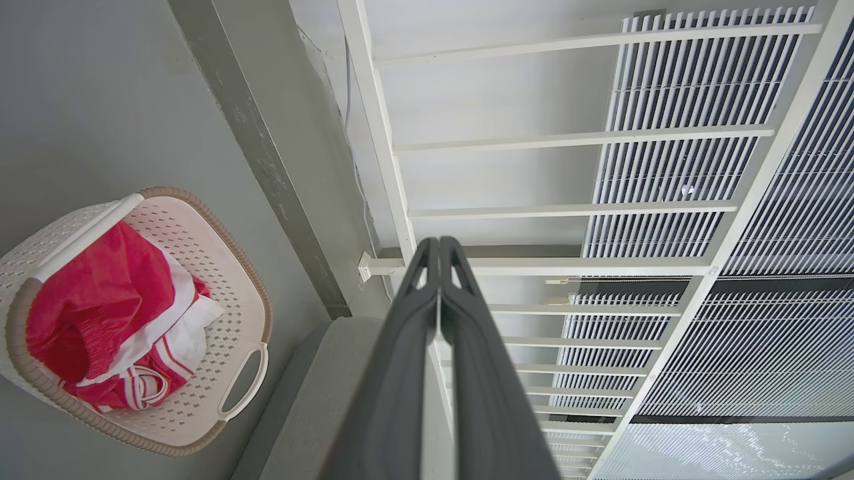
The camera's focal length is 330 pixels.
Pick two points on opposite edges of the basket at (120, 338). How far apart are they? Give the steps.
Real size ≈ 23.8 cm
Endpoints: (77, 418), (197, 199)
Apparent size = √((197 - 77)² + (418 - 199)²) = 250 px
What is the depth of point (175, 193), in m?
0.357
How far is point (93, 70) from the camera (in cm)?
38.6
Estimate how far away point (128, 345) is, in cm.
37.9
